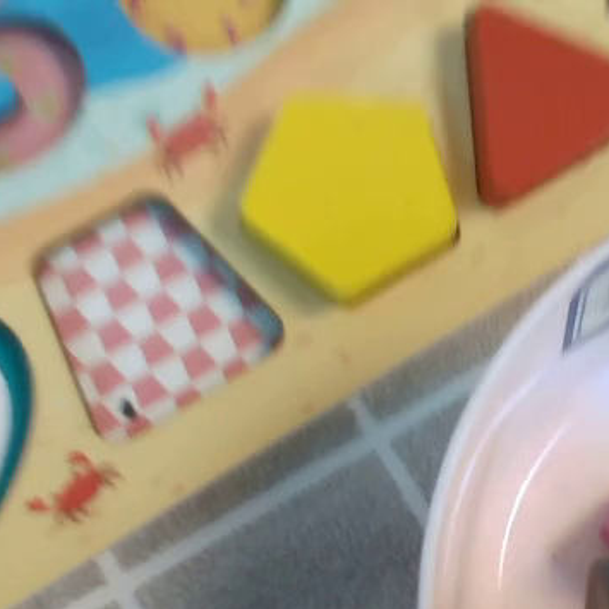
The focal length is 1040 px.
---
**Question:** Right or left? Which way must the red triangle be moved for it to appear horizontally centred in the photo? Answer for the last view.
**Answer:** Left

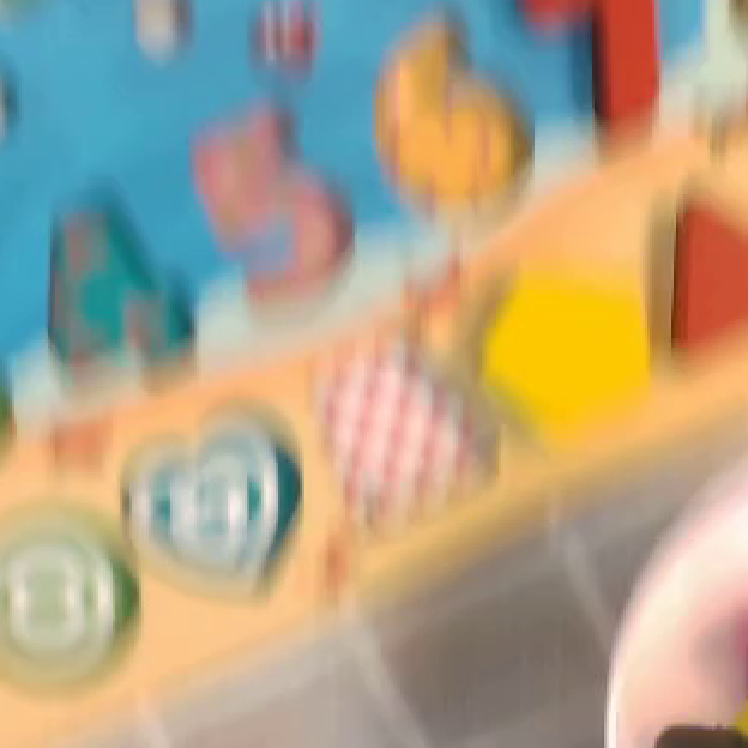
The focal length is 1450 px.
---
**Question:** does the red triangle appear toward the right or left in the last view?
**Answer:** Right

